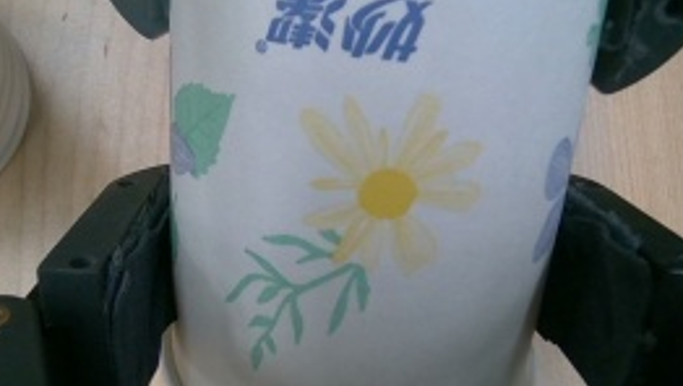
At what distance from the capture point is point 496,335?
6.9 cm

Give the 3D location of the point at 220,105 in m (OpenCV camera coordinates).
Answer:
(-0.012, -0.009, 0.057)

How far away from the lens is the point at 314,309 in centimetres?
6.1

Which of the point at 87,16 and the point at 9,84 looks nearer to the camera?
the point at 9,84

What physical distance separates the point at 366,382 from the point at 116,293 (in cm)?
3.0

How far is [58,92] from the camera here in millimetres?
170

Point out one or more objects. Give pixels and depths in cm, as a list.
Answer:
- cup (376,121): 5.4 cm

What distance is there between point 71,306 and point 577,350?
66 mm

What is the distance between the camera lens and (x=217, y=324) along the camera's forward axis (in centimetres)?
6.7

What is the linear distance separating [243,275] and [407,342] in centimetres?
2.0

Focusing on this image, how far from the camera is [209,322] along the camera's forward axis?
6.8 centimetres

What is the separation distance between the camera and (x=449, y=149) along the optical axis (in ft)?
0.185

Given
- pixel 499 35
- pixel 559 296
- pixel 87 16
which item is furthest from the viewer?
pixel 87 16

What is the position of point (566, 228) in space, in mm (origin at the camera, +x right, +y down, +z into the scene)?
(31, 5, 82)

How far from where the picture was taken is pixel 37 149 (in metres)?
0.166

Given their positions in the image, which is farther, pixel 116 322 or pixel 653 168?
pixel 653 168

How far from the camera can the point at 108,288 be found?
0.198 feet
